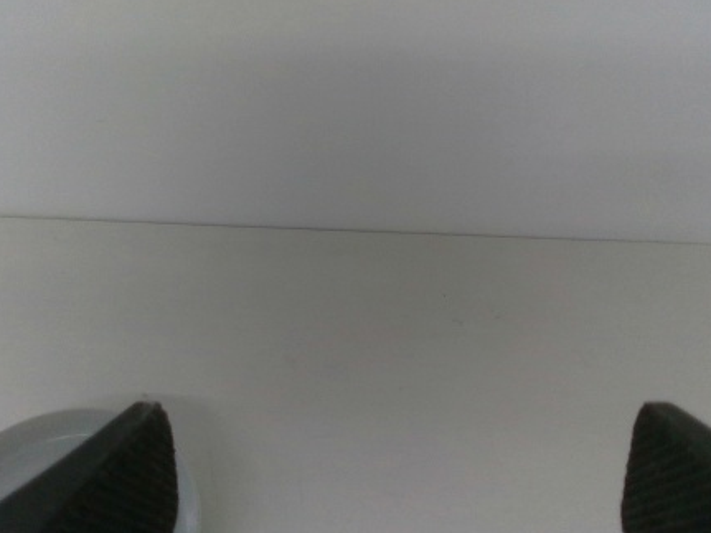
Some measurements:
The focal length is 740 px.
1. If I'm looking through this camera, how far away is pixel (581, 344)? A rough figure will do.
approx. 22 in
2. How far is pixel (61, 259) located from pixel (358, 175)? A rough figure will do.
approx. 11 in
3. Compute the norm of the vector from pixel (281, 162) to pixel (555, 396). A rough figure will do.
approx. 11 in
4. Okay, pixel (61, 259) versus pixel (555, 396): which one's closer to the camera?
pixel (555, 396)
